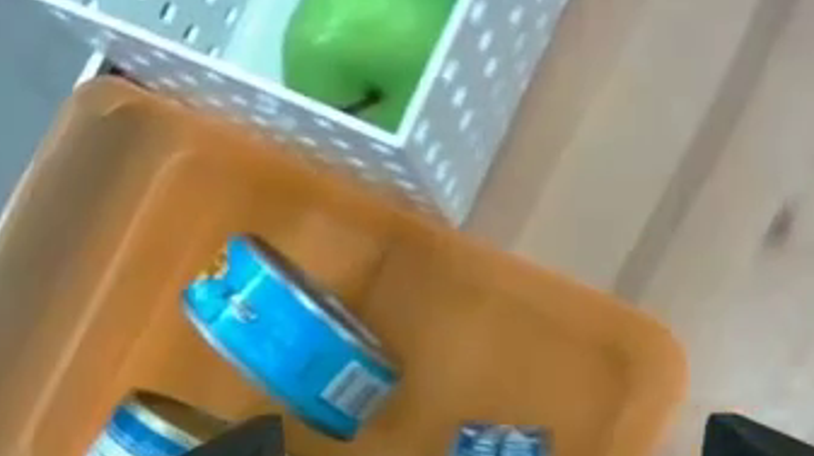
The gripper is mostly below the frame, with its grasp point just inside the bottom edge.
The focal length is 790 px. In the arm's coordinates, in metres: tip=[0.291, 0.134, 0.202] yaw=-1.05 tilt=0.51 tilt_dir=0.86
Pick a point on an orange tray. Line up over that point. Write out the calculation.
Orange tray: at (525, 348)
Spot straight below the gripper: (549, 419)
Offset right in the picture ≈ -0.010 m
Offset up in the picture ≈ 0.030 m
Picture right, in the arm's axes = (cos(yaw), sin(yaw)) = (cos(-1.05), sin(-1.05)) = (0.498, -0.867)
Picture up, in the arm's axes = (-sin(yaw), cos(yaw)) = (0.867, 0.498)
Move = offset right · picture right + offset up · picture up = -0.010 · (0.498, -0.867) + 0.030 · (0.867, 0.498) = (0.021, 0.024) m
Target = tip + move = (0.291, 0.134) + (0.021, 0.024) = (0.312, 0.158) m
Distance to move = √(0.021² + 0.024²) = 0.032 m
Lined up before moving (within 0.02 m)? 0.032 ≥ 0.02, so no
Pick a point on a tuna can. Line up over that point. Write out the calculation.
Tuna can: at (271, 322)
Spot straight below the gripper: (549, 419)
Offset right in the picture ≈ -0.087 m
Offset up in the picture ≈ 0.033 m
Picture right, in the arm's axes = (cos(yaw), sin(yaw)) = (cos(-1.05), sin(-1.05)) = (0.498, -0.867)
Picture up, in the arm's axes = (-sin(yaw), cos(yaw)) = (0.867, 0.498)
Move = offset right · picture right + offset up · picture up = -0.087 · (0.498, -0.867) + 0.033 · (0.867, 0.498) = (-0.015, 0.092) m
Target = tip + move = (0.291, 0.134) + (-0.015, 0.092) = (0.276, 0.226) m
Distance to move = √((-0.015)² + 0.092²) = 0.093 m
Lined up before moving (within 0.02 m)? 0.093 ≥ 0.02, so no
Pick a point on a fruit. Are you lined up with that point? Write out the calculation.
Fruit: at (375, 8)
Spot straight below the gripper: (549, 419)
Offset right in the picture ≈ -0.053 m
Offset up in the picture ≈ 0.141 m
Picture right, in the arm's axes = (cos(yaw), sin(yaw)) = (cos(-1.05), sin(-1.05)) = (0.498, -0.867)
Picture up, in the arm's axes = (-sin(yaw), cos(yaw)) = (0.867, 0.498)
Move = offset right · picture right + offset up · picture up = -0.053 · (0.498, -0.867) + 0.141 · (0.867, 0.498) = (0.096, 0.116) m
Target = tip + move = (0.291, 0.134) + (0.096, 0.116) = (0.387, 0.250) m
Distance to move = √(0.096² + 0.116²) = 0.151 m
Lined up (within 0.02 m)? 0.151 ≥ 0.02, so no
